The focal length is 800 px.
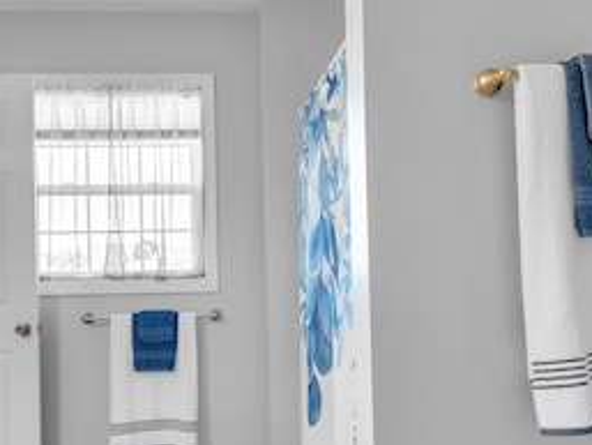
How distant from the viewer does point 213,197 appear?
12.0 ft

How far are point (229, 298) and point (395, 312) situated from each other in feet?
7.39

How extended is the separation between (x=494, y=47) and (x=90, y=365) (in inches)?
101

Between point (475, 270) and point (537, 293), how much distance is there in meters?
0.13

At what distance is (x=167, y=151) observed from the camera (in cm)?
367

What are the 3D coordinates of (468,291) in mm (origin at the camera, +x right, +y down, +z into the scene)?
(315, 130, 1492)

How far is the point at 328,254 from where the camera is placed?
2.58 meters

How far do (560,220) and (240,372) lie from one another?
242 cm

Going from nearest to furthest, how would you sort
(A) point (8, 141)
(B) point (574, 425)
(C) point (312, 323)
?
1. (B) point (574, 425)
2. (C) point (312, 323)
3. (A) point (8, 141)

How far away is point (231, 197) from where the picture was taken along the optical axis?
370cm

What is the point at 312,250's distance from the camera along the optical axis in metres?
2.81

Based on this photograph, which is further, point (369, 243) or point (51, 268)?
point (51, 268)

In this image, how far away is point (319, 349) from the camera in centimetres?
276

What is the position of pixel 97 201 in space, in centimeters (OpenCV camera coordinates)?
(-90, -9, 359)

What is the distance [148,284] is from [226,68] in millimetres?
1065

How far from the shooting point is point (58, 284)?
3.54 meters

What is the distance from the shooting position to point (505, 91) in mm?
1528

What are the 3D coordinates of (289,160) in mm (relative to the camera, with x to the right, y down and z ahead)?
(-38, -272, 3623)

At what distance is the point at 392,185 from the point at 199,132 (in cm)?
232

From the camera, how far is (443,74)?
4.96 ft

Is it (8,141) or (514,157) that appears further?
(8,141)

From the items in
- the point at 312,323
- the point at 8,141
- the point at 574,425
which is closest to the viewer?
the point at 574,425
